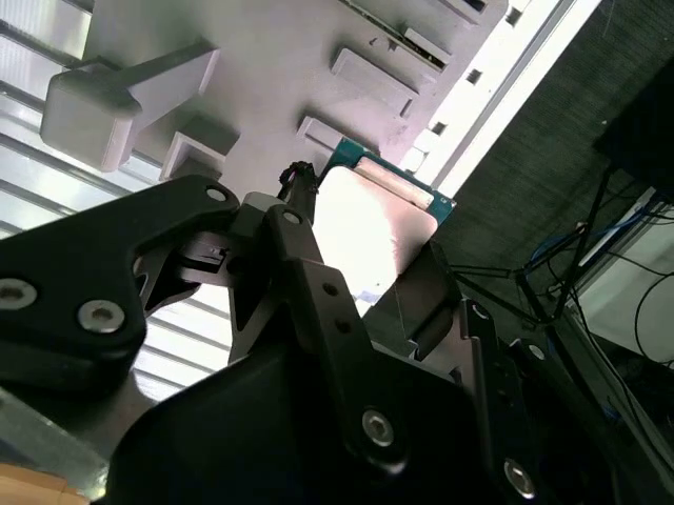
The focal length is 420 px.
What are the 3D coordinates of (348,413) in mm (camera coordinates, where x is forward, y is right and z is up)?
(63, 2, -25)

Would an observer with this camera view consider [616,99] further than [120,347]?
Yes

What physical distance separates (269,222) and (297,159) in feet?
0.67

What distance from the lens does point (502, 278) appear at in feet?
3.98

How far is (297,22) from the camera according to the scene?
25.5 centimetres

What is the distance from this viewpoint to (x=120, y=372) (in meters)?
0.06

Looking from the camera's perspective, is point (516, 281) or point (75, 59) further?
point (516, 281)

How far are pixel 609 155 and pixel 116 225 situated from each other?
1305 mm

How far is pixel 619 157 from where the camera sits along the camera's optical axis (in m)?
1.08

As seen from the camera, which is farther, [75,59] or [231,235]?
[75,59]

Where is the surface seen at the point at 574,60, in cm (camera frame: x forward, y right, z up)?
(100.4, 58.1, 45.9)

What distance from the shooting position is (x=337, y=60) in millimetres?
254

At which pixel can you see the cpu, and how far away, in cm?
[364, 220], 14.2 cm

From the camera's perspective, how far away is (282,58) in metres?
0.27

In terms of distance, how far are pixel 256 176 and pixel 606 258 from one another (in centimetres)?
120.6

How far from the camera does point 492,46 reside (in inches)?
10.38

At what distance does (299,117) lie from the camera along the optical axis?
285 mm

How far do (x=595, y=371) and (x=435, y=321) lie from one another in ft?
3.79
